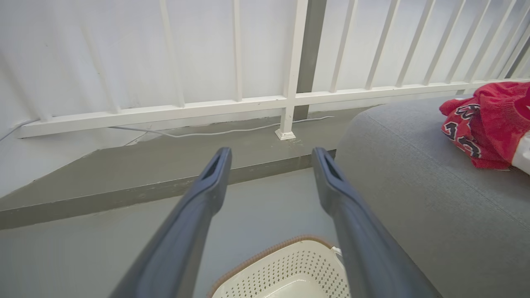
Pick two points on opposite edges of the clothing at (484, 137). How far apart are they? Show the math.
Actual size ≈ 15.1 cm
Edge pixels: (484, 85), (484, 168)
Size in pixels = 168 - 85 = 83 px
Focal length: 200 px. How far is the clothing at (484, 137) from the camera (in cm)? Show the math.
Depth = focal length · actual size / size in pixels = 200 · 15.1 / 83 = 36.4 cm
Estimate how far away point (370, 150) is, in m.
0.530
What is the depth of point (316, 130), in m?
0.955
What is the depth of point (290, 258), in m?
0.452
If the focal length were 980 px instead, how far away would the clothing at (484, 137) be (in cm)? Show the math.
Depth = focal length · actual size / size in pixels = 980 · 15.1 / 83 = 178.3 cm
